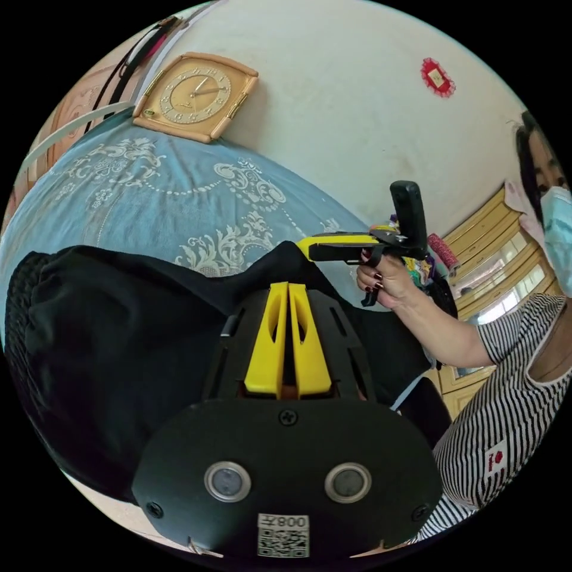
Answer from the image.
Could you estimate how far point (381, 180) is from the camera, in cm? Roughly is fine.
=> It's about 101 cm away.
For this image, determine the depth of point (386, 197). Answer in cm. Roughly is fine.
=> Roughly 116 cm from the viewpoint.
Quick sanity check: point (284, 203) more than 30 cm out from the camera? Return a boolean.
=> True
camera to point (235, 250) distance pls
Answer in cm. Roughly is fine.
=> 41 cm.
